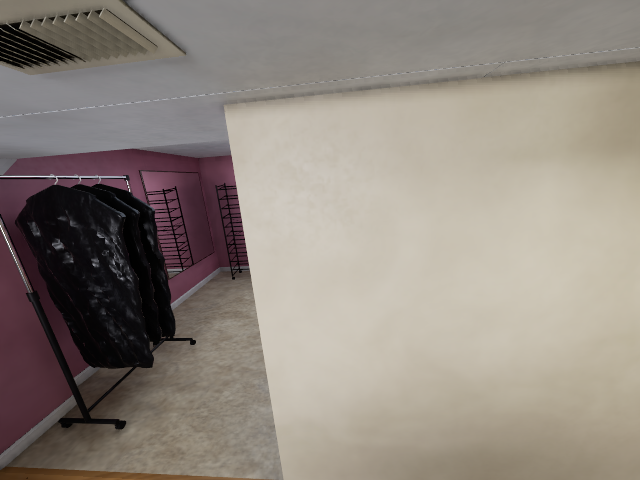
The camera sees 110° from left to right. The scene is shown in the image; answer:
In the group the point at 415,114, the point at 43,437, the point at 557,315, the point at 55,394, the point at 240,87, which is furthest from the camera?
the point at 55,394

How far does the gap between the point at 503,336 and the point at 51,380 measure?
272.6 centimetres

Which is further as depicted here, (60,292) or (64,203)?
(60,292)

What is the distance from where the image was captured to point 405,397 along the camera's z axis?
0.86 metres

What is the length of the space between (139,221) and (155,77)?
1570 mm

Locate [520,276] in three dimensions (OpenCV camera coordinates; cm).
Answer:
(62.7, 11.4, 70.3)

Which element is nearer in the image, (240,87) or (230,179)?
(240,87)

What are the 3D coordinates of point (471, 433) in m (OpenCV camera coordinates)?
(0.596, 0.761, 0.884)

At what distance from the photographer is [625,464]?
869 millimetres

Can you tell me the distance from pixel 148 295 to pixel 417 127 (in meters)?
2.01

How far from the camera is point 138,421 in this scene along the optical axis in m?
1.55

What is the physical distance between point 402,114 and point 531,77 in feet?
1.05

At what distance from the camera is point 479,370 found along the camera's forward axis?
0.81 m

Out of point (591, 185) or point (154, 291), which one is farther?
point (154, 291)

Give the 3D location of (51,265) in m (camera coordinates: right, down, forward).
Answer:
(-1.770, 0.168, 1.481)

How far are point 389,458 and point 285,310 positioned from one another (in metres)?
0.81

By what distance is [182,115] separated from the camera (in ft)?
2.30

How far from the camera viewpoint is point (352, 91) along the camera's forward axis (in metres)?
0.60

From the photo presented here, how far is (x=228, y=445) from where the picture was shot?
1.37 meters

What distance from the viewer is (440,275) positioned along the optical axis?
0.72 meters

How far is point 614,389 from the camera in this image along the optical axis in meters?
0.79

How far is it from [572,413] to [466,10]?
4.274 feet

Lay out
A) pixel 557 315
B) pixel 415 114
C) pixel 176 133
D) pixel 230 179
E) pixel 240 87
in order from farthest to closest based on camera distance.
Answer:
pixel 230 179 > pixel 176 133 > pixel 557 315 > pixel 415 114 > pixel 240 87
